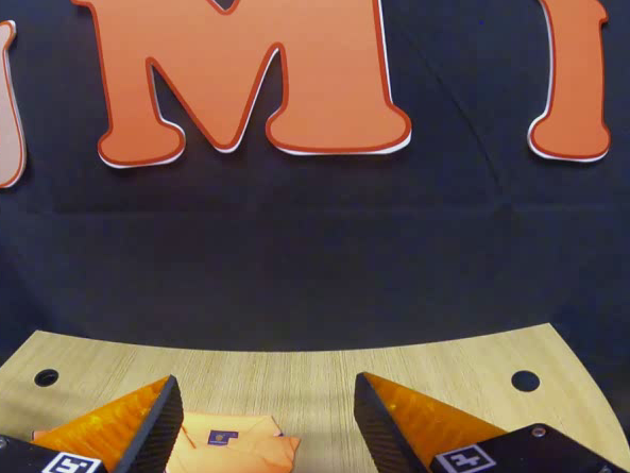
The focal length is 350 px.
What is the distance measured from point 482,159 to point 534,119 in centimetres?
9.6

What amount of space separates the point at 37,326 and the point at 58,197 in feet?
1.340

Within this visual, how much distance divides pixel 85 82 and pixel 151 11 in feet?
0.430

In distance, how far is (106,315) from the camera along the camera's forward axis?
51.4cm

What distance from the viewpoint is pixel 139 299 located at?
0.487m

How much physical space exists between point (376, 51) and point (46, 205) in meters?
0.511

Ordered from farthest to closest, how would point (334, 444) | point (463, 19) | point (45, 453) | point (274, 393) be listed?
point (274, 393) → point (334, 444) → point (463, 19) → point (45, 453)

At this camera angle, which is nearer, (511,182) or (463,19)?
(463,19)

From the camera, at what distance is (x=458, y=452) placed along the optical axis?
73mm

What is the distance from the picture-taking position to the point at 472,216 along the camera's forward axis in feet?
1.309

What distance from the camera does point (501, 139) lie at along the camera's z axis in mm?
342

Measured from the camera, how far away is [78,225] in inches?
16.37

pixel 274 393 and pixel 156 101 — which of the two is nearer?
pixel 156 101

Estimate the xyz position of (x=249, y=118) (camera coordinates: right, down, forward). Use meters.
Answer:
(-0.067, -0.144, 0.339)

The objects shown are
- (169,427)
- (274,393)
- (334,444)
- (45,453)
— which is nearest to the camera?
(45,453)

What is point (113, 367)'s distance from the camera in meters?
0.477

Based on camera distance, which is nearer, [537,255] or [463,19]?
[463,19]

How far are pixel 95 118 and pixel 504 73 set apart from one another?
19.25 inches

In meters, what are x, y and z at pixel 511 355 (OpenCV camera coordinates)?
(0.348, 0.225, 0.482)

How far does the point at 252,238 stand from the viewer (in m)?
0.423

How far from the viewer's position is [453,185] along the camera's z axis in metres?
0.377

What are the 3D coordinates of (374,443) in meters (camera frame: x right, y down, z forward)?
(0.027, 0.091, 0.109)

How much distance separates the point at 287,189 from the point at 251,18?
0.729 ft
